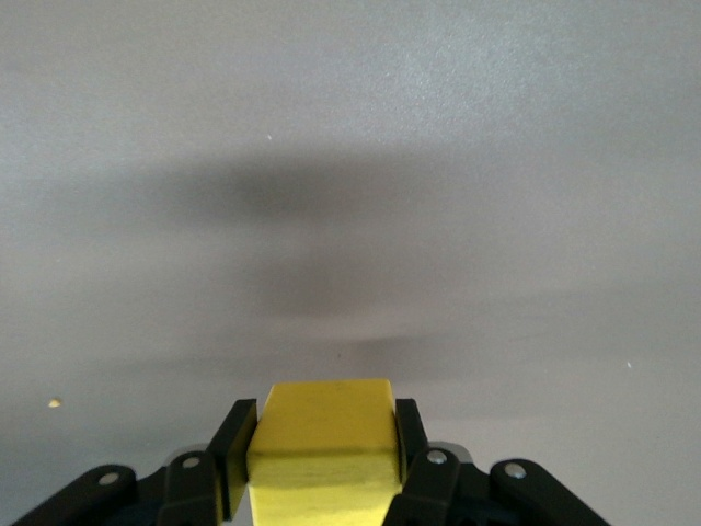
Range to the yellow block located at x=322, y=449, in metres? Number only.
0.126
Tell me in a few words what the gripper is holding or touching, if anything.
A yellow block
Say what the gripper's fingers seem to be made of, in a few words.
Black plastic, with metal screws
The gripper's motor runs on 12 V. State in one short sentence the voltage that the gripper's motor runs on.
The gripper's motor runs on 12 V.
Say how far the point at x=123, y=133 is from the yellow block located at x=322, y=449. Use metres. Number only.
0.165
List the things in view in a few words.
Yellow block, black gripper fingers, grey surface, small specks
